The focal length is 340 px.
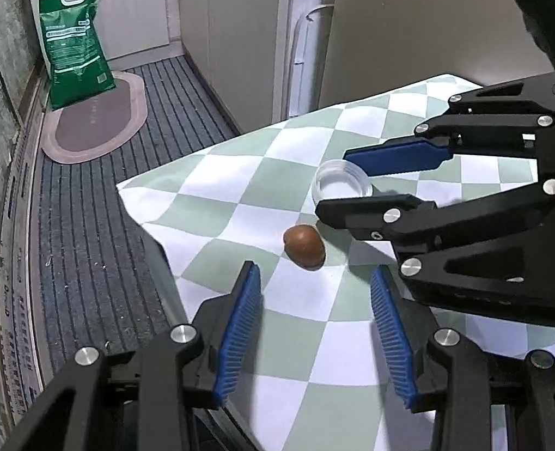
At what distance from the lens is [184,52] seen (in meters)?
1.240

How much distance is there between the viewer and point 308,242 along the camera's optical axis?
0.146 metres

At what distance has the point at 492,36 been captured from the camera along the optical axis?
22.8cm

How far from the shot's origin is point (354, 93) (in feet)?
1.547

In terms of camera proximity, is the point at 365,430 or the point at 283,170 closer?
the point at 365,430

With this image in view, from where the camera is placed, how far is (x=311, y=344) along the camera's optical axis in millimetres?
119

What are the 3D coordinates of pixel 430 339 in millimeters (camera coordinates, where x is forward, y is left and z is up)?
(76, -38, -30)

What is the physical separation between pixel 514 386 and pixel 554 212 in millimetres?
56

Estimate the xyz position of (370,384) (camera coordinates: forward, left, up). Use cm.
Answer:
(10.8, -3.2, -5.9)

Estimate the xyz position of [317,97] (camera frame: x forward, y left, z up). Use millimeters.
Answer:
(588, -72, 237)

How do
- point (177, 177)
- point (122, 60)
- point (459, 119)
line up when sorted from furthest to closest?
point (122, 60)
point (177, 177)
point (459, 119)

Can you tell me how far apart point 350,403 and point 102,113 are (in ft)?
3.783

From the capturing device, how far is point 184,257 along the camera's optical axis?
4.93 inches

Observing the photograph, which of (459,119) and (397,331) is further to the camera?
(459,119)

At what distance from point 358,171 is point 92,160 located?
0.888m

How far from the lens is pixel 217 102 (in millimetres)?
1018

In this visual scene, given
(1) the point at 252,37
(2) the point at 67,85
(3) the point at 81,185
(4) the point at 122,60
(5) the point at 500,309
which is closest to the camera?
(5) the point at 500,309

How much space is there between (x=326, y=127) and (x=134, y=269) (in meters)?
0.574

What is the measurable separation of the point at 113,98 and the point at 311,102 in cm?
82.0

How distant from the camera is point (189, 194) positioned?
16.0cm

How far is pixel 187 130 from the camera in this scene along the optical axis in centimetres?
92.2

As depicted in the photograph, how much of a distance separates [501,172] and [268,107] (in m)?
0.505
